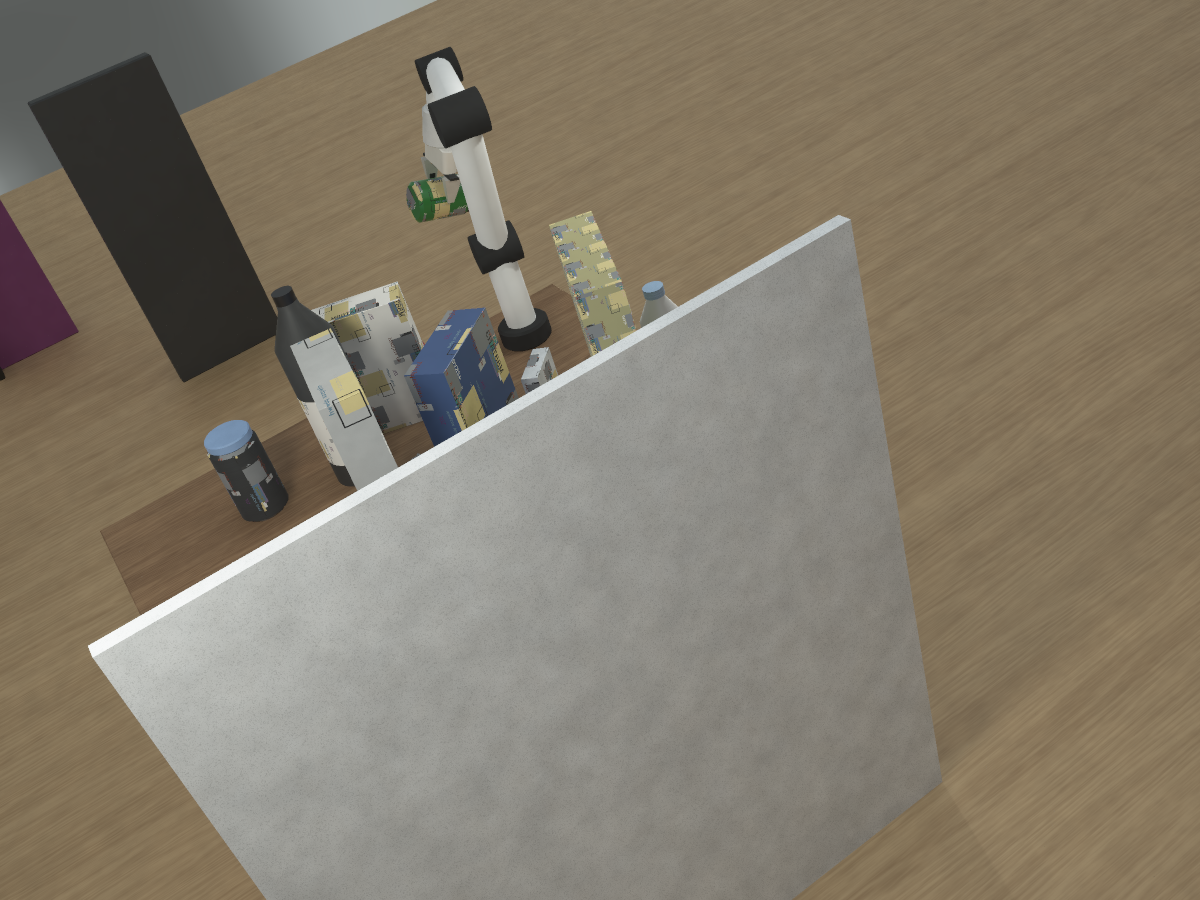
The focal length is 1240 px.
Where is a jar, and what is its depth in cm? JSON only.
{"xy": [246, 471], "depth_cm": 177.2}
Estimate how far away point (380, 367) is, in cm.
186.8
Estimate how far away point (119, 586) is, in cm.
288.9
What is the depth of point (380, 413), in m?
1.911
